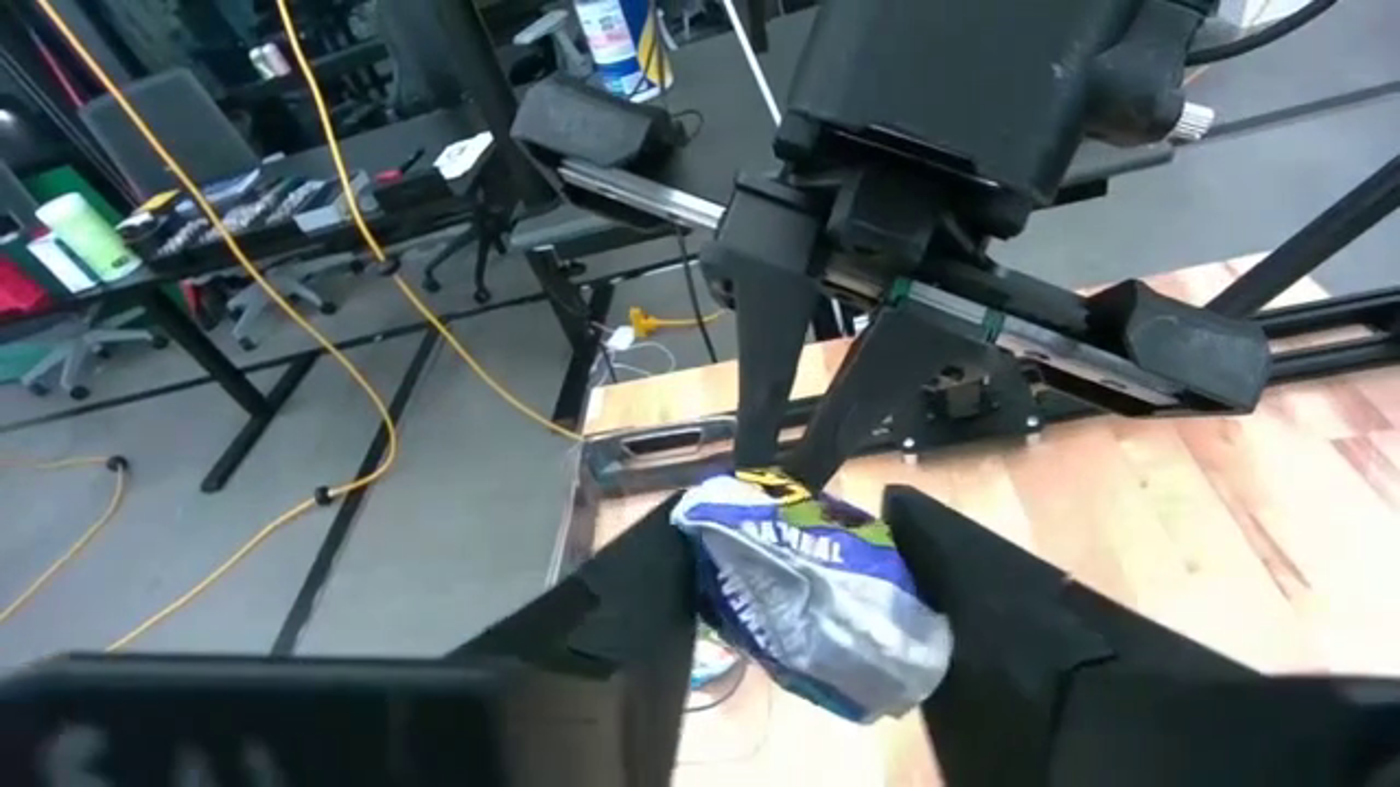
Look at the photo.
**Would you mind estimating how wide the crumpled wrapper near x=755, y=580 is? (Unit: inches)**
approximately 1 in

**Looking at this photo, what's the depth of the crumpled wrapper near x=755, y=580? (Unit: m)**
approximately 0.09 m

